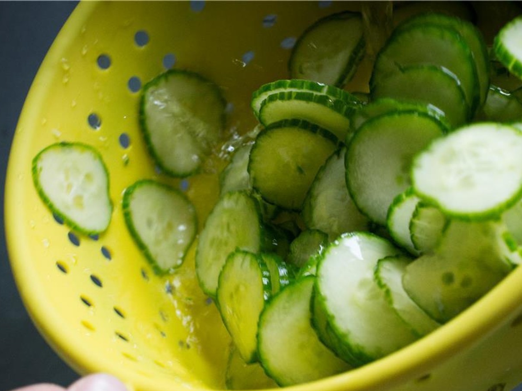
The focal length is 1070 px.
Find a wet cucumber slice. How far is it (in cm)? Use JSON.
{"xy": [181, 120], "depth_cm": 39.3}
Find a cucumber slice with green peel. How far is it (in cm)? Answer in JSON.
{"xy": [359, 299], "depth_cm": 30.7}
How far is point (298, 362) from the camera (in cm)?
32.2
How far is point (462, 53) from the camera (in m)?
0.331
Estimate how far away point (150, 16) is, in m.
0.371
